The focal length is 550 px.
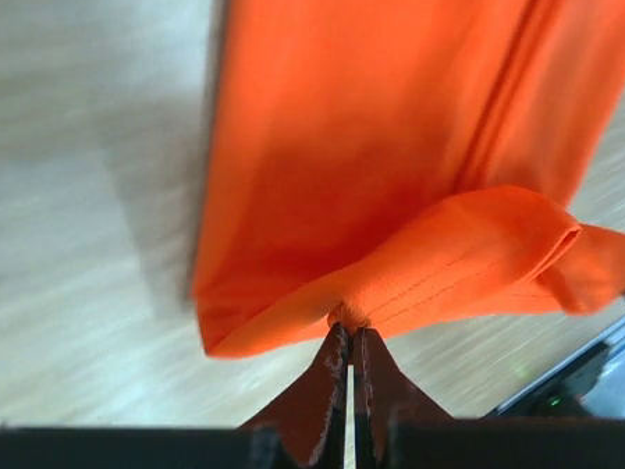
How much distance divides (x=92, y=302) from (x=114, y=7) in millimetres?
96

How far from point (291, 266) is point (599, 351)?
17.01 inches

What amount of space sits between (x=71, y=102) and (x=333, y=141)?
0.305 feet

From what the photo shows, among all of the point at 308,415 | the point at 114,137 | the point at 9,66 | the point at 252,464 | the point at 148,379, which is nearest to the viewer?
the point at 252,464

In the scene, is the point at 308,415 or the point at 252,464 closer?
the point at 252,464

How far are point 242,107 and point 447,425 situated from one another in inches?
6.52

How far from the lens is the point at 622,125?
1.115 feet

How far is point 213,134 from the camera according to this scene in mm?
188

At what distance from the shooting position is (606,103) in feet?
0.96

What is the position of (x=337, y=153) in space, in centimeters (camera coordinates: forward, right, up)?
(22.0, 1.0, 3.2)

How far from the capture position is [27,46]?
14.9cm

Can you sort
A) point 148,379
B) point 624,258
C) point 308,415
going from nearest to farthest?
point 308,415 < point 148,379 < point 624,258

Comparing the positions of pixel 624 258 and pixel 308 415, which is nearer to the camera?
pixel 308 415

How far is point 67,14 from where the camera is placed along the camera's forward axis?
15.0 centimetres

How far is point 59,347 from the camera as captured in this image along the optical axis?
0.20 meters

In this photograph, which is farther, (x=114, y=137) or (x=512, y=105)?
(x=512, y=105)

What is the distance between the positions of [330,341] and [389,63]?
12.9cm

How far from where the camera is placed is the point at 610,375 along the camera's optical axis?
591 millimetres

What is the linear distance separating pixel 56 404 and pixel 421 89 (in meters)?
0.19

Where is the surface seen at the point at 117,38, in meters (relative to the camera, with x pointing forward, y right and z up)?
(0.159, -0.053, 0.054)

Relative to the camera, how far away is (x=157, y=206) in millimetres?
190

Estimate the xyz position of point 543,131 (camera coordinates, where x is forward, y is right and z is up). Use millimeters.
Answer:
(284, 123, 55)

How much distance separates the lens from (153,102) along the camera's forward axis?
173mm
